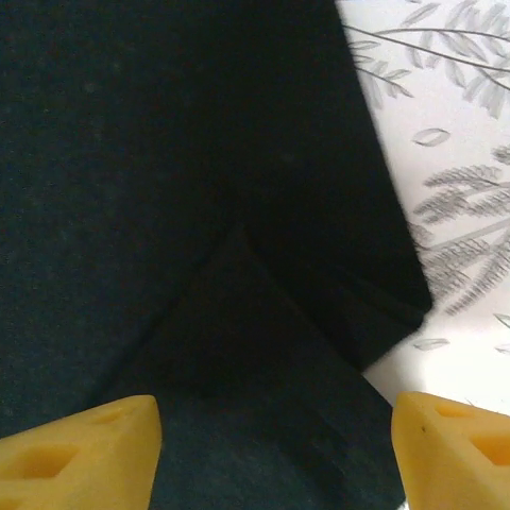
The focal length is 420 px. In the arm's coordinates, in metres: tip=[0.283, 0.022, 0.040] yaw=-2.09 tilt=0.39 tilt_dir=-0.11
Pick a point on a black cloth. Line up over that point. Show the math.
Black cloth: at (109, 137)
Where the gripper would land: (290, 373)
Error right in the picture ≈ -0.053 m
Error up in the picture ≈ 0.068 m
Picture right, in the arm's axes = (cos(yaw), sin(yaw)) = (cos(-2.09), sin(-2.09)) = (-0.496, -0.868)
Picture up, in the arm's axes = (-sin(yaw), cos(yaw)) = (0.868, -0.496)
Move = error right * picture right + error up * picture up = -0.053 * (-0.496, -0.868) + 0.068 * (0.868, -0.496) = (0.085, 0.012) m
Goal = tip + move = (0.283, 0.022) + (0.085, 0.012) = (0.368, 0.034) m
Distance to move = sqrt(0.085^2 + 0.012^2) = 0.086 m
Lined up before the move (within 0.02 m)? 0.086 >= 0.02, so no
